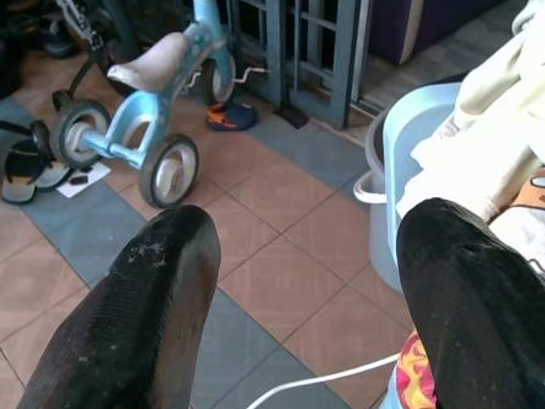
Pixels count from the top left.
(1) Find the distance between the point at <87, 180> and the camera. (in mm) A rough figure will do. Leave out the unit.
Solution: 1276
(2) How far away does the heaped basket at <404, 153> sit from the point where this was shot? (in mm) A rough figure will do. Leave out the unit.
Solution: 382
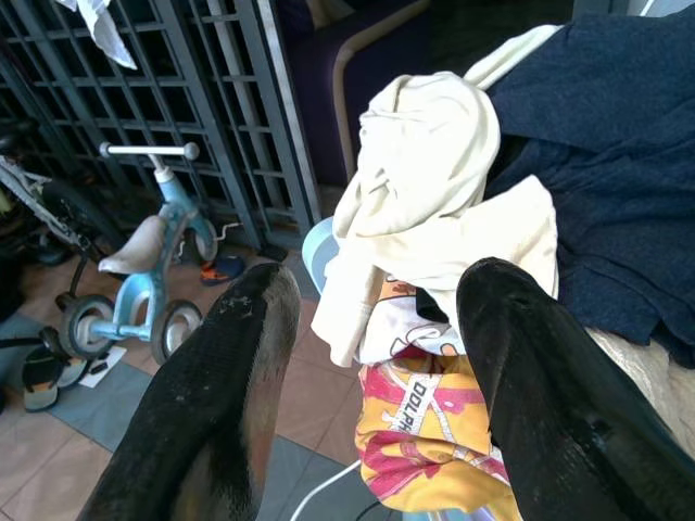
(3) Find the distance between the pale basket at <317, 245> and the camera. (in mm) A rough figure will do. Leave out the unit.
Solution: 422
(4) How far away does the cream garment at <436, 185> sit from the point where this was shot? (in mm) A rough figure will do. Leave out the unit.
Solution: 268
